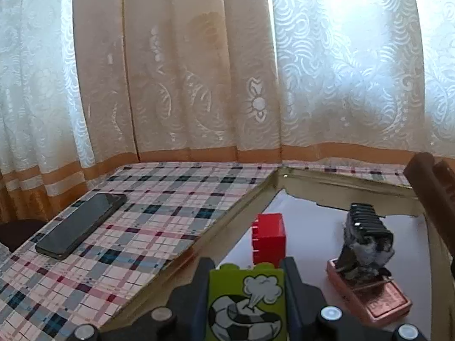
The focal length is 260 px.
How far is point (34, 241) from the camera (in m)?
0.28
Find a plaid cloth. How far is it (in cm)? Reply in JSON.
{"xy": [135, 232], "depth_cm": 30.4}
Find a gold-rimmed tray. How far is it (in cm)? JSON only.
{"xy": [213, 230], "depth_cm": 21.8}
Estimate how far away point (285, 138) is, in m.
0.45
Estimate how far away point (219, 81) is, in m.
0.43
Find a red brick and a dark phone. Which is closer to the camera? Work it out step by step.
Red brick: pixel (269, 238), depth: about 17.1 cm
Dark phone: pixel (82, 226), depth: about 30.5 cm
Compare the depths: 17.1 < 30.5
Closer: red brick
